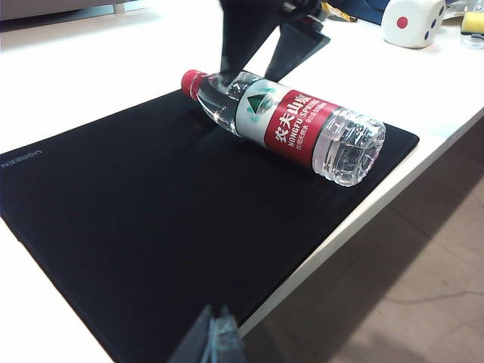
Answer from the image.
Does the bottle @ 336,141 lie left or right of the jaws? Answer: Right
How far away along the pointing direction is the bottle @ 336,141 from the gripper fingertips? Roughly is fine. Answer: 0.20 metres
